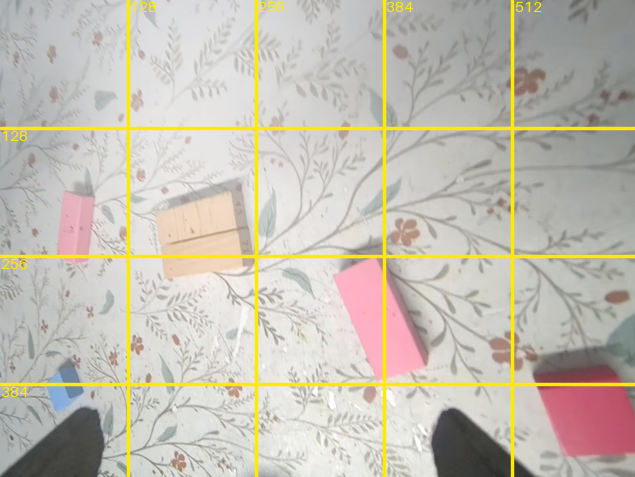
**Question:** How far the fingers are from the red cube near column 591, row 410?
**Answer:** It's 16 centimeters.

